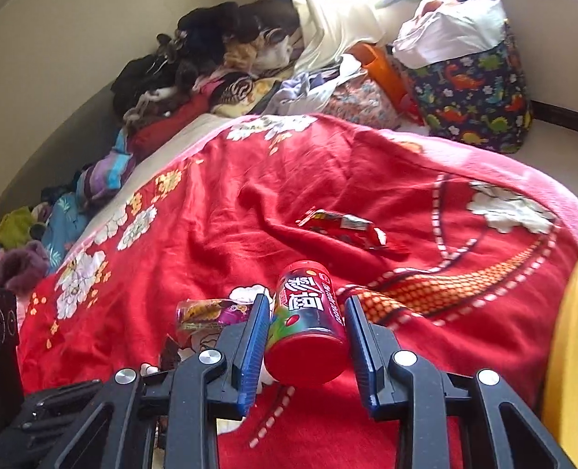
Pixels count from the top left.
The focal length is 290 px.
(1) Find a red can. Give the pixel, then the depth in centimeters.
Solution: [304, 322], 10 cm
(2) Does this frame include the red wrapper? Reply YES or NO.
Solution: YES
